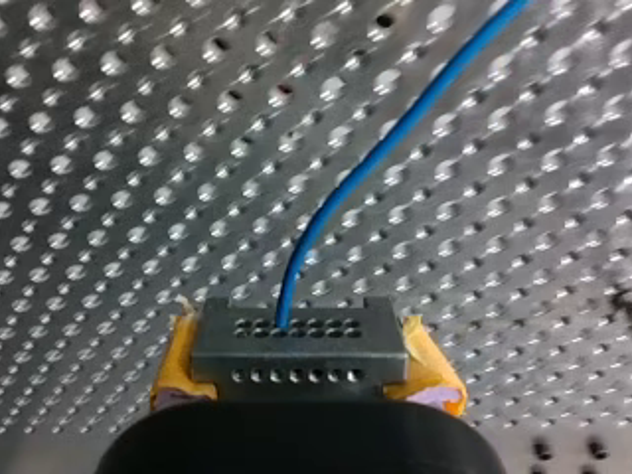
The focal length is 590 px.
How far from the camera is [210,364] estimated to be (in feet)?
0.363

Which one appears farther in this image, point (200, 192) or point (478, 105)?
point (200, 192)

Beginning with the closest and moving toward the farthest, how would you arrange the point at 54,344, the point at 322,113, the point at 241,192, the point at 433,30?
the point at 433,30, the point at 322,113, the point at 241,192, the point at 54,344

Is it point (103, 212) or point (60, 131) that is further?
point (103, 212)

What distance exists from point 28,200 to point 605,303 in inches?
10.55

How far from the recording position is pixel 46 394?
0.357 meters

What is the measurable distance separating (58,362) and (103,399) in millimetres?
39

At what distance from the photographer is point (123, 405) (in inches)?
14.13

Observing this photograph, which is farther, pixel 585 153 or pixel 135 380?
pixel 135 380

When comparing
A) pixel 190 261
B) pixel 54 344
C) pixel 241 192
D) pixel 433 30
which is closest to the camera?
pixel 433 30

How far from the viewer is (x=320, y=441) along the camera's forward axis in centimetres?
7.5

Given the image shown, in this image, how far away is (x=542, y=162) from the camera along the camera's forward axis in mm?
239

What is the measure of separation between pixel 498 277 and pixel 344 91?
115 millimetres

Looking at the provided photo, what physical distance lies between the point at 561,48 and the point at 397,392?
153 millimetres

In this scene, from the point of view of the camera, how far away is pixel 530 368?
0.311m

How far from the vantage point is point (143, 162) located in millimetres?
250

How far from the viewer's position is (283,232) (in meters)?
0.268

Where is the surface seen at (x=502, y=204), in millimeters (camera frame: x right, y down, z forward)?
(77, -13, 252)

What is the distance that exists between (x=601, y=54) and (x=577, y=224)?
73mm

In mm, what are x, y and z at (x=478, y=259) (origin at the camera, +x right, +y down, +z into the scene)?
(73, 10, 271)

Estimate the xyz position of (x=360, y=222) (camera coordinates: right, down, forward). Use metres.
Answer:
(0.019, -0.006, 0.261)

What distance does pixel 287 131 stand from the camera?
9.33 inches

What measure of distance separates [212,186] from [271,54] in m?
0.065
